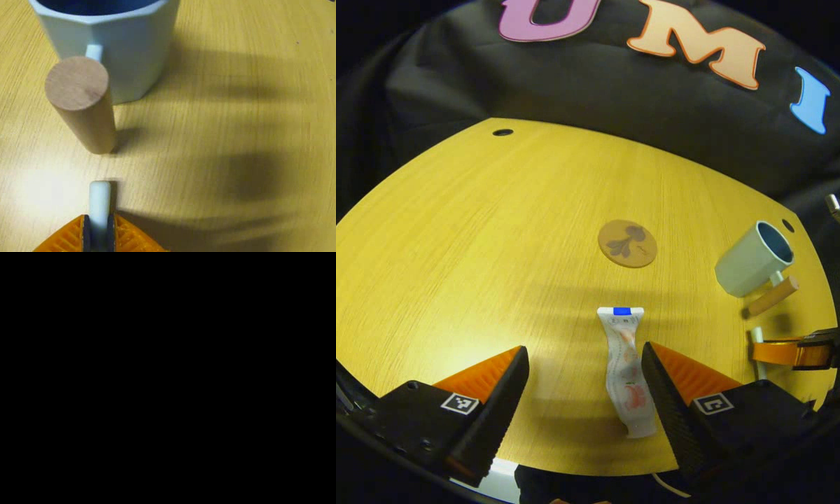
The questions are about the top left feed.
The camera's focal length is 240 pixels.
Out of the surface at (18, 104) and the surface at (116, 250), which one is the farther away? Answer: My answer is the surface at (18, 104).
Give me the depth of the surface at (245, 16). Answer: The depth is 221 mm.
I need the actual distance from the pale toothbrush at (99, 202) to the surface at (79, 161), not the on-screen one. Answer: Best guess: 38 mm.
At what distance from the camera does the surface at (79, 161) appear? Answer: Estimated at 151 mm.
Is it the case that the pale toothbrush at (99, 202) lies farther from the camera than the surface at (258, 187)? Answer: no
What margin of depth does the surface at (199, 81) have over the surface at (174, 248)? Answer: Around 41 mm, I think.
